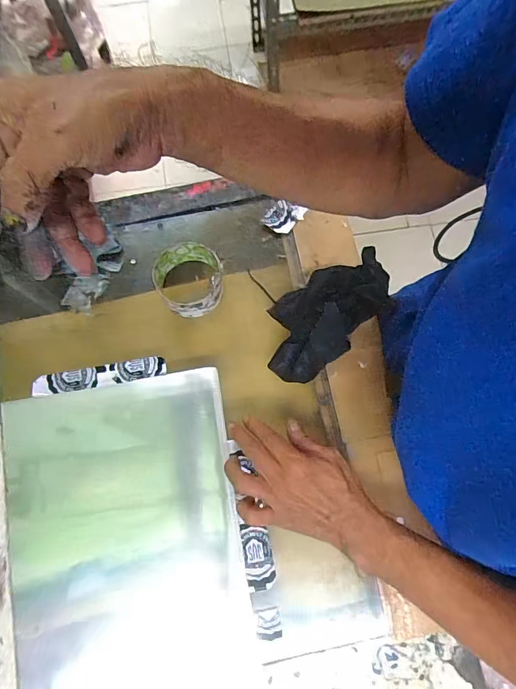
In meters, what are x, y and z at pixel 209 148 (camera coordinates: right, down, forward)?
(-0.031, -0.127, 0.270)

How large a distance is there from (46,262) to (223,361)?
0.303 m

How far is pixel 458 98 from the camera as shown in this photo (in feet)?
0.907

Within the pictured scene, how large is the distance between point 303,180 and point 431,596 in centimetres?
34.9

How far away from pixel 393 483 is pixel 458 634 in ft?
0.529

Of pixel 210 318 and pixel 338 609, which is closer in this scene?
pixel 338 609

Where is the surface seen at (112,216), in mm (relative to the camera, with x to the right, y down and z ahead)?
(-189, -167, 542)

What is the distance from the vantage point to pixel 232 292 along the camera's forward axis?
552 millimetres

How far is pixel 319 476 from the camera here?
40.3 cm

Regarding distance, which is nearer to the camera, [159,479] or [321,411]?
[321,411]

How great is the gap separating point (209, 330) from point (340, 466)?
9.66 inches

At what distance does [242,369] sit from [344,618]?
0.982ft

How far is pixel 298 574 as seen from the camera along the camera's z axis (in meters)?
0.444

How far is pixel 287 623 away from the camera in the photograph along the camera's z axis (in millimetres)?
430

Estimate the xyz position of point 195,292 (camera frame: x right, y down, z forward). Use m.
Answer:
(-0.085, -0.071, 0.565)

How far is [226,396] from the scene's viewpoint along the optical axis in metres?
0.539

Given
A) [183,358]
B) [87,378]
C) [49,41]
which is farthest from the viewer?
[49,41]

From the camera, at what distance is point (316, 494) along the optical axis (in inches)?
15.64

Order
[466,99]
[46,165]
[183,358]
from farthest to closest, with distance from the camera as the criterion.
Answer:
[183,358], [466,99], [46,165]

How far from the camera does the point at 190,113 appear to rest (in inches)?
9.68

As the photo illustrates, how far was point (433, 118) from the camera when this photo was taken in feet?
0.948

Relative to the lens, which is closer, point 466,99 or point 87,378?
point 466,99

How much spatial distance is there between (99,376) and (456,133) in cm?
42.9
